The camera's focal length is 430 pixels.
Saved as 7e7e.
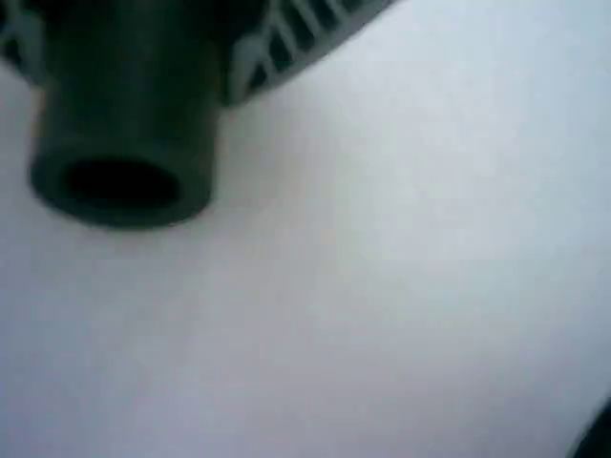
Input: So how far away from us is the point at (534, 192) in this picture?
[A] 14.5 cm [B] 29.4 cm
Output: A
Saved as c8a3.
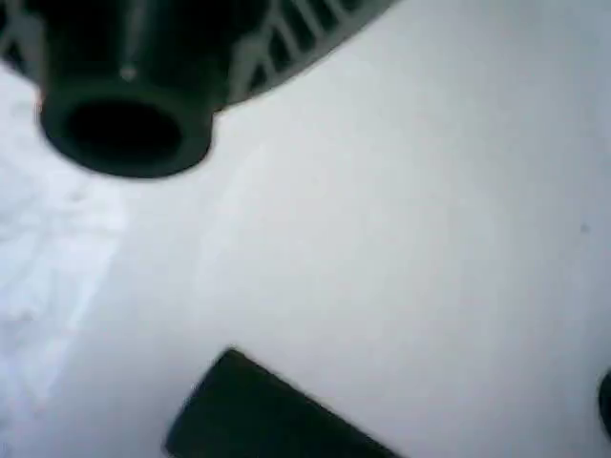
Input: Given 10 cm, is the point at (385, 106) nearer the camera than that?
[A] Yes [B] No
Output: B
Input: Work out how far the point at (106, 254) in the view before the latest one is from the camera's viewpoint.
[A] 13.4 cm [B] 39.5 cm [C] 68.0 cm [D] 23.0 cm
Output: A
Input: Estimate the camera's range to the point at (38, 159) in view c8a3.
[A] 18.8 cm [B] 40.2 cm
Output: A
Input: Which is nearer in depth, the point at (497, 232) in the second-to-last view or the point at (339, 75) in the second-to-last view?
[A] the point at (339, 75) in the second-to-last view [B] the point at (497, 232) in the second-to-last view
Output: A
